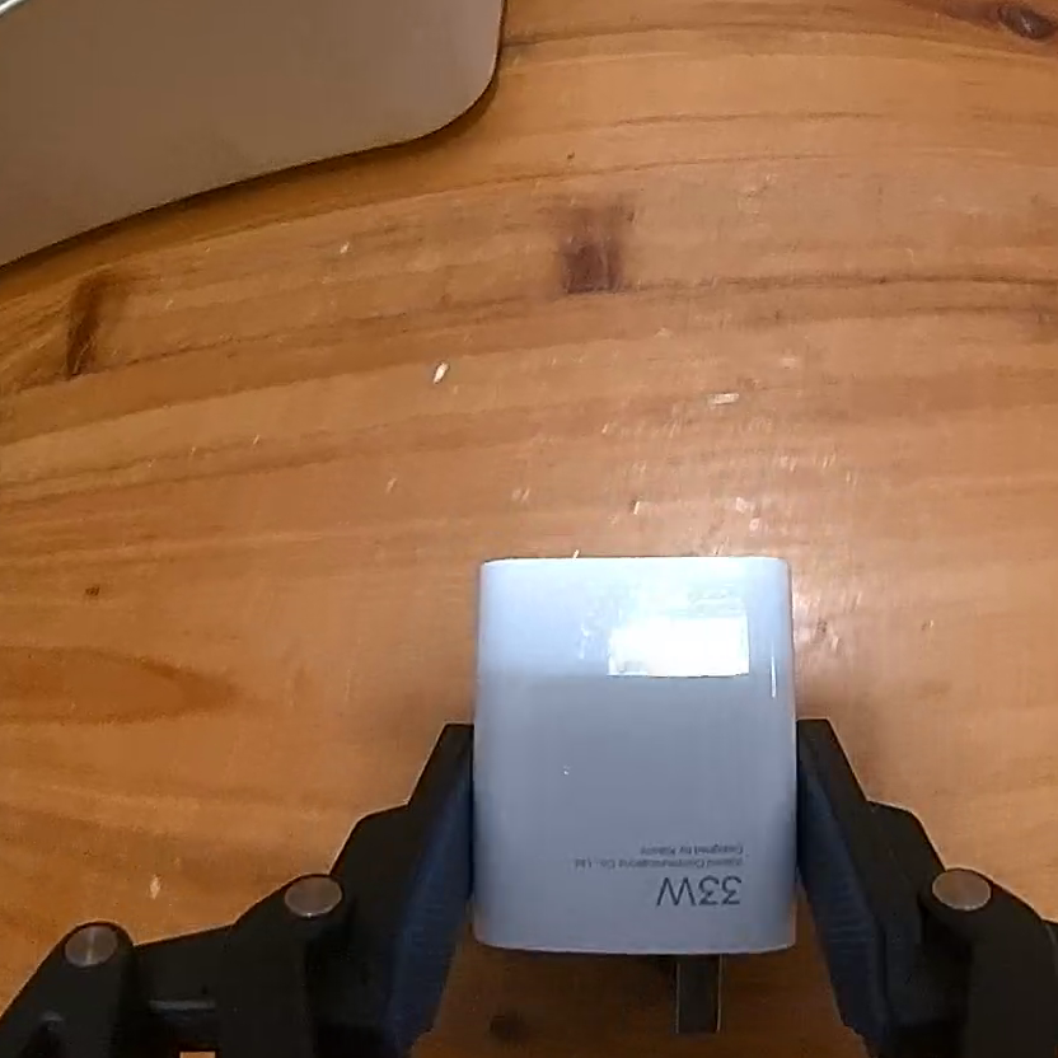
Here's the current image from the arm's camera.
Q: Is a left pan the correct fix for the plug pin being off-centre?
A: No.
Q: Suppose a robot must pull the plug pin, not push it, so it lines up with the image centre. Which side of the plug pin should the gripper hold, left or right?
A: Left.
